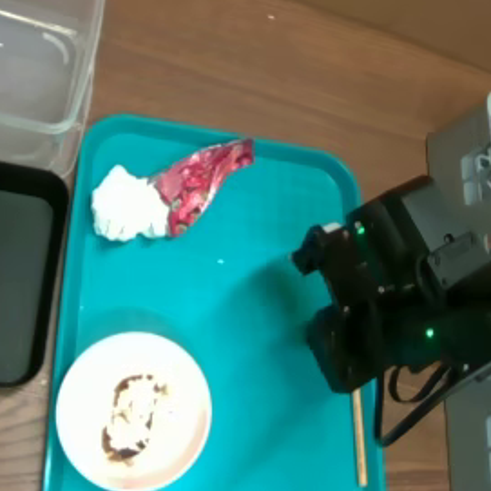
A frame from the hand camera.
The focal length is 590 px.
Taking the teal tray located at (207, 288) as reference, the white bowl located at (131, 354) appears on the left side in the photo.
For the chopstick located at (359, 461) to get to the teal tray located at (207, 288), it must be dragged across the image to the left.
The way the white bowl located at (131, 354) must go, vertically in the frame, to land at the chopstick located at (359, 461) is down.
